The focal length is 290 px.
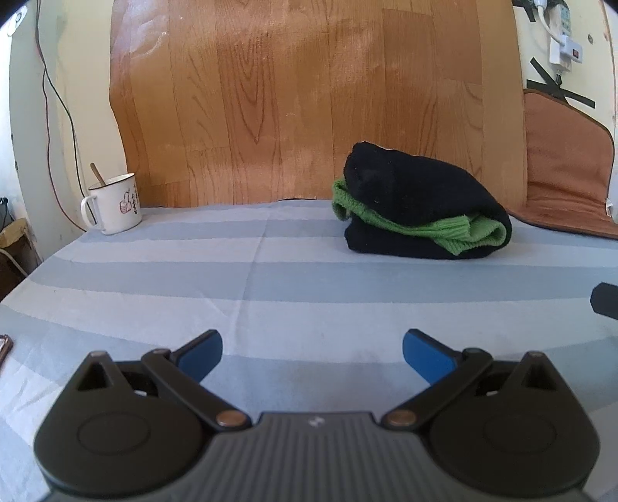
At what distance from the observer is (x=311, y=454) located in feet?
0.157

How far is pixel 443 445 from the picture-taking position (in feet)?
0.153

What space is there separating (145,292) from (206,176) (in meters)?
0.289

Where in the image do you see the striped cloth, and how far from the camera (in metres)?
(270, 286), 0.237 metres

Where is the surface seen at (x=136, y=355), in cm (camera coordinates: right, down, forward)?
(-12.6, 6.5, 16.7)

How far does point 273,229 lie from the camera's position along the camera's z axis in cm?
34.5

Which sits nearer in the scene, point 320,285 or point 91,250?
point 320,285

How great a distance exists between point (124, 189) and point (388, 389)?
17.38 inches

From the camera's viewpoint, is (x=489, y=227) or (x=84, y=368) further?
(x=489, y=227)

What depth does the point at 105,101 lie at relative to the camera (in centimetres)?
37.2

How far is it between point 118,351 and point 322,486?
0.196 metres

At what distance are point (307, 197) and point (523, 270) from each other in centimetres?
34.5

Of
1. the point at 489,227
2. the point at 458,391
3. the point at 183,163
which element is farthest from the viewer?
the point at 183,163

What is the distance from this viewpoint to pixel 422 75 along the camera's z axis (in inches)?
13.97

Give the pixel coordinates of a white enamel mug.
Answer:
(114,204)

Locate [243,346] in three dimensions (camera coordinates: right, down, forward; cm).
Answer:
(-4.8, 5.5, 17.9)

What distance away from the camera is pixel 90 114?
383mm

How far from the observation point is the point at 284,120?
40.9 centimetres

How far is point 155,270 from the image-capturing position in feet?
0.883
